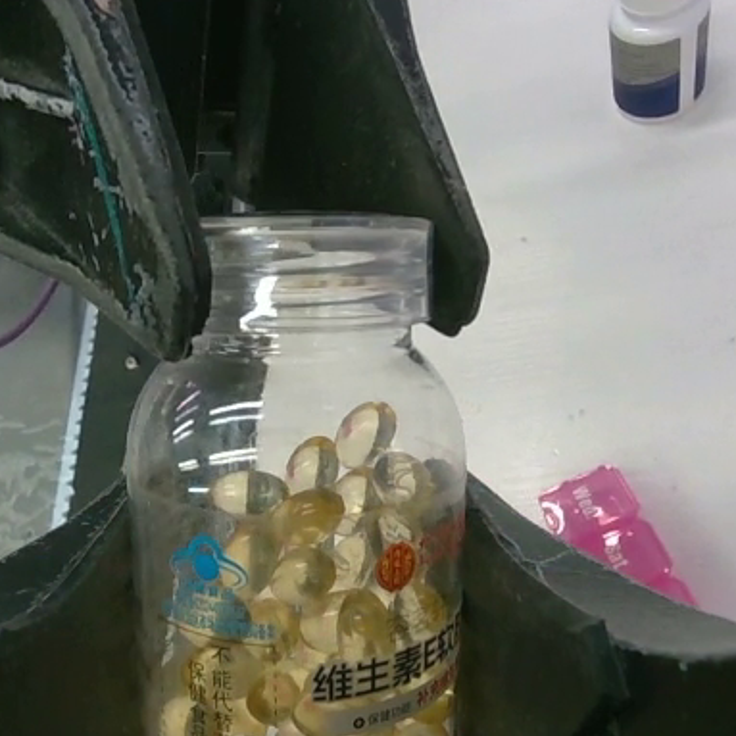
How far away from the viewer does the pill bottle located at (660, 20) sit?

about 0.386m

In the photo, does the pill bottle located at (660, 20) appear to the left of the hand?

nope

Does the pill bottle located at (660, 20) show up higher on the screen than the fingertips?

yep

